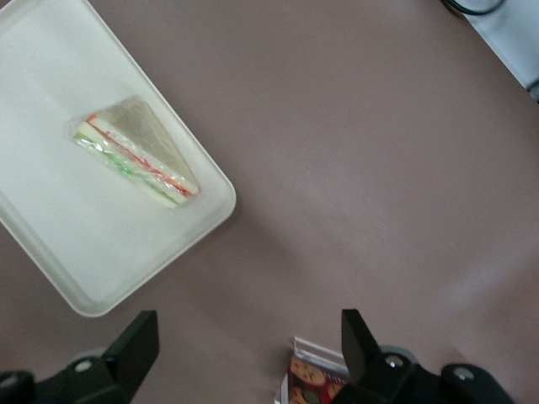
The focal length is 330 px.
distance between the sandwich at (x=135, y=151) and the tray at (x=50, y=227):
20 centimetres
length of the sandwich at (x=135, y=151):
14 centimetres
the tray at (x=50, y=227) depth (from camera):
43 centimetres
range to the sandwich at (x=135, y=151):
34 centimetres
